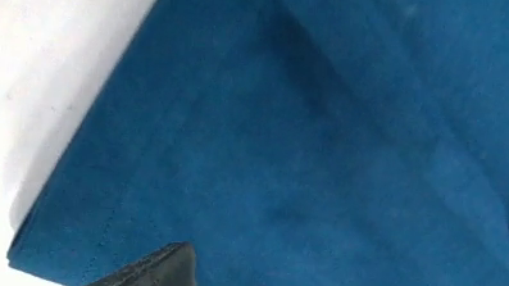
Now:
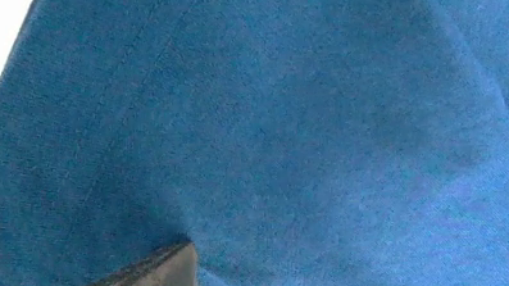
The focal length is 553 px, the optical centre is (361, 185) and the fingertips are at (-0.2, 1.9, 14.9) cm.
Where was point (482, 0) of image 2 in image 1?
[479, 29]
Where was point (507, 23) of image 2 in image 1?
[500, 47]
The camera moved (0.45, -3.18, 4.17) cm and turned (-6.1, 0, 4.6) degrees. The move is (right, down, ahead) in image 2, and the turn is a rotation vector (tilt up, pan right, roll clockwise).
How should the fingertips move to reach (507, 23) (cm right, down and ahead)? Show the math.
Same point in image 1: (500, 47)
Lens distortion: small
Corrected for the turn = (500, 47) rotated by (6.1, 0, -4.6) degrees = (490, -29)
Shift in y = -29 − 23 = -52 px
Pixels from centre = -29 − 185 = -214 px
Depth = (focal length × move down − pixels from centre × move ahead) ÷ shift = (553 × (-3.18) − (-214) × 4.17) ÷ (-52) = (-1758.54 − (-892.38)) ÷ (-52) = -866.16 ÷ (-52) = 16.7 cm
Right of the camera = (x − centre x) × depth ÷ focal length = (507 − 361) × 16.7 ÷ 553 = 4.4 cm
Down from the camera = (y − centre y) × depth ÷ focal length = (23 − 185) × 16.7 ÷ 553 = -4.9 cm
From the fingertips = (right, down, depth) − fingertips = (4.4, -4.9, 16.7) − (-0.2, 1.9, 14.9) = (4.6, -6.8, 1.8) cm
Between the fingers? no
